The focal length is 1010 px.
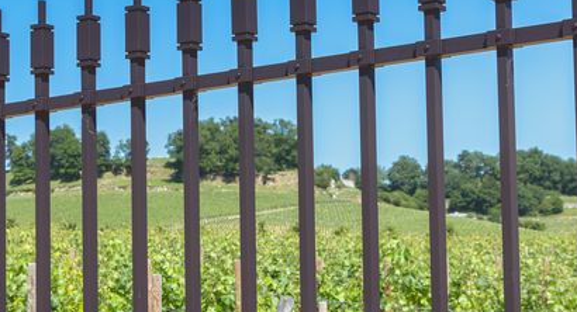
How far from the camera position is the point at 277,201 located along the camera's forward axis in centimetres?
5218

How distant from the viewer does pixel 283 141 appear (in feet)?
23.6

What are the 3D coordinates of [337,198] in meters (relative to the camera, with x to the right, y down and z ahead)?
(2.17, 1.93, 45.27)

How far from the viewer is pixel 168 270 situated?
32.6 ft

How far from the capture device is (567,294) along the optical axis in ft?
34.1

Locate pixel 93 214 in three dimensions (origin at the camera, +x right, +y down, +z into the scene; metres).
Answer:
(-0.56, 0.17, 2.88)

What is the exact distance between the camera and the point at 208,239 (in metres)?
18.5

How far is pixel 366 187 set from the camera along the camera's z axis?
2.36m

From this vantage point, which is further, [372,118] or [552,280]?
[552,280]

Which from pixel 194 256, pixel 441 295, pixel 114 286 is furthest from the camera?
pixel 114 286

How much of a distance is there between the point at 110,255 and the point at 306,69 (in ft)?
33.7

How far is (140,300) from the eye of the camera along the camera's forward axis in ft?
9.25

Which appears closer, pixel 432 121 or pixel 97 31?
pixel 432 121

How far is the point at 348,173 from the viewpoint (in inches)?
1829

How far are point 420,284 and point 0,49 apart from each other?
7.93 meters

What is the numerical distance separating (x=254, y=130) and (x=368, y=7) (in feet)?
1.38

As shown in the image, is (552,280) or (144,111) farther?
(552,280)

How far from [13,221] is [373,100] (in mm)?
32515

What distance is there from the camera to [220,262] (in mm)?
13456

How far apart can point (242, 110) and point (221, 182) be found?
2031 inches

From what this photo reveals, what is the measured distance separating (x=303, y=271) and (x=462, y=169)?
25771 millimetres

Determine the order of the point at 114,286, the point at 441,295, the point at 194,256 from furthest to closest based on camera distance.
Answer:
the point at 114,286, the point at 194,256, the point at 441,295

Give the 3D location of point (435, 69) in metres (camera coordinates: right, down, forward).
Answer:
(0.34, -0.20, 2.32)
